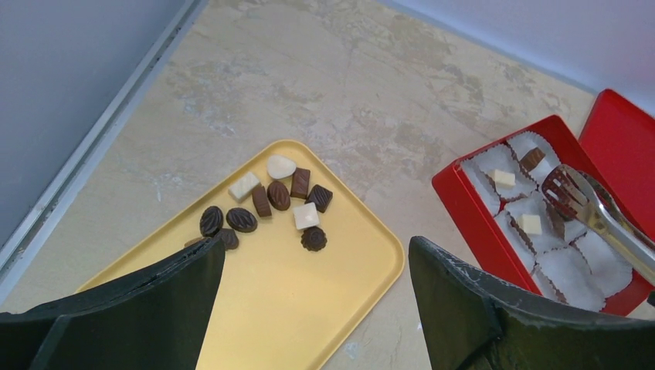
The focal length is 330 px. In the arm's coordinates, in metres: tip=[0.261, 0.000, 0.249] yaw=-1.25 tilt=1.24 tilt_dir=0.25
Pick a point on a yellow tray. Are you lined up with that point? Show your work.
Yellow tray: pixel (296, 297)
Where the gripper would land if lowered vertically: (280, 293)
Error right in the picture ~ 0.019 m
Error up in the picture ~ -0.004 m
Picture right, in the arm's axes = (cos(yaw), sin(yaw)) = (cos(-1.25), sin(-1.25)) = (0.315, -0.949)
Picture up, in the arm's axes = (-sin(yaw), cos(yaw)) = (0.949, 0.315)
Move = error right * picture right + error up * picture up = 0.019 * (0.315, -0.949) + (-0.004) * (0.949, 0.315) = (0.002, -0.019) m
Target = tip + move = (0.261, 0.000) + (0.002, -0.019) = (0.263, -0.019) m
Distance to move = sqrt(0.002**2 + (-0.019)**2) = 0.019 m
Lined up (within 0.02 m)? 0.019 < 0.02, so yes
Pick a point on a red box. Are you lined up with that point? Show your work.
Red box: pixel (492, 250)
Where the gripper would land if lowered vertically: (280, 293)
Error right in the picture ~ 0.245 m
Error up in the picture ~ 0.049 m
Picture right, in the arm's axes = (cos(yaw), sin(yaw)) = (cos(-1.25), sin(-1.25)) = (0.315, -0.949)
Picture up, in the arm's axes = (-sin(yaw), cos(yaw)) = (0.949, 0.315)
Move = error right * picture right + error up * picture up = 0.245 * (0.315, -0.949) + 0.049 * (0.949, 0.315) = (0.124, -0.217) m
Target = tip + move = (0.261, 0.000) + (0.124, -0.217) = (0.385, -0.217) m
Distance to move = sqrt(0.124**2 + (-0.217)**2) = 0.250 m
Lined up (within 0.02 m)? 0.250 >= 0.02, so no
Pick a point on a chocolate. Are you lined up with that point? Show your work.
Chocolate: pixel (242, 221)
Where the gripper would land if lowered vertically: (280, 293)
Error right in the picture ~ -0.046 m
Error up in the picture ~ 0.073 m
Picture right, in the arm's axes = (cos(yaw), sin(yaw)) = (cos(-1.25), sin(-1.25)) = (0.315, -0.949)
Picture up, in the arm's axes = (-sin(yaw), cos(yaw)) = (0.949, 0.315)
Move = error right * picture right + error up * picture up = -0.046 * (0.315, -0.949) + 0.073 * (0.949, 0.315) = (0.055, 0.067) m
Target = tip + move = (0.261, 0.000) + (0.055, 0.067) = (0.316, 0.067) m
Distance to move = sqrt(0.055**2 + 0.067**2) = 0.087 m
Lined up (within 0.02 m)? 0.087 >= 0.02, so no
